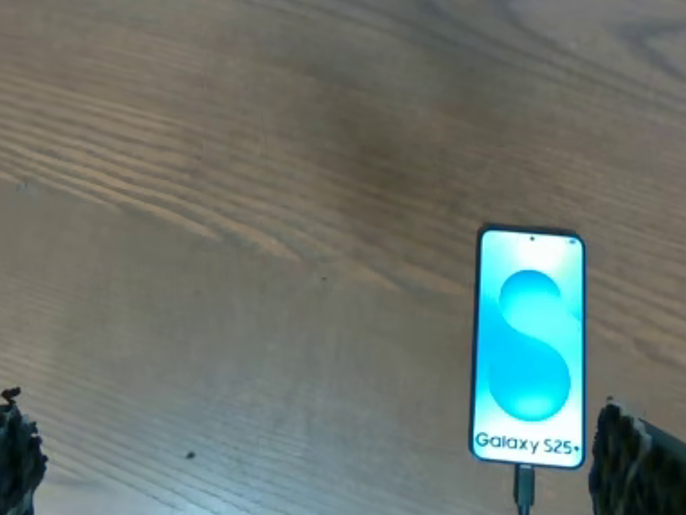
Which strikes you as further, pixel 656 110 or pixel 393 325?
pixel 656 110

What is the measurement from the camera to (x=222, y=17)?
0.458m

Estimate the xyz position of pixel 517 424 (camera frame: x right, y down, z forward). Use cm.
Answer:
(11.5, 11.0, 39.4)

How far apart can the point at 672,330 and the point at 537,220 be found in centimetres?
11.9

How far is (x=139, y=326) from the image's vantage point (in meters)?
0.406

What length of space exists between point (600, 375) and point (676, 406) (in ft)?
0.177

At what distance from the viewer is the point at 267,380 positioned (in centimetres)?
40.2

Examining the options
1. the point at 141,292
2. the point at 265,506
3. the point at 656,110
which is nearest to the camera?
the point at 265,506

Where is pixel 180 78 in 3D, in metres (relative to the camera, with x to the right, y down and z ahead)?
(-0.126, -0.139, 0.446)

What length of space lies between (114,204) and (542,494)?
0.359m

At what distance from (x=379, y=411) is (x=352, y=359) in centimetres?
3.9

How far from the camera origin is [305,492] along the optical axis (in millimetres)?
388

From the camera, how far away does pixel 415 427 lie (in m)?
0.399

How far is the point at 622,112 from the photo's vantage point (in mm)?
452

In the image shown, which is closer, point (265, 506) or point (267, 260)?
point (265, 506)

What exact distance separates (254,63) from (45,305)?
237mm

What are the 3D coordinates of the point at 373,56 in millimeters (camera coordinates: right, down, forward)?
(24, -157, 455)

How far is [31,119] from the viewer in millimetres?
435

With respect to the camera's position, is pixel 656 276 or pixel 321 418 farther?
pixel 656 276

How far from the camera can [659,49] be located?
18.26 inches

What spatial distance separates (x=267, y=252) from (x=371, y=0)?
222 millimetres

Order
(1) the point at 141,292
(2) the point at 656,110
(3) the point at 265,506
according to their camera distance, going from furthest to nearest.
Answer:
(2) the point at 656,110 → (1) the point at 141,292 → (3) the point at 265,506

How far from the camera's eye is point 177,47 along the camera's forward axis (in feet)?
1.482
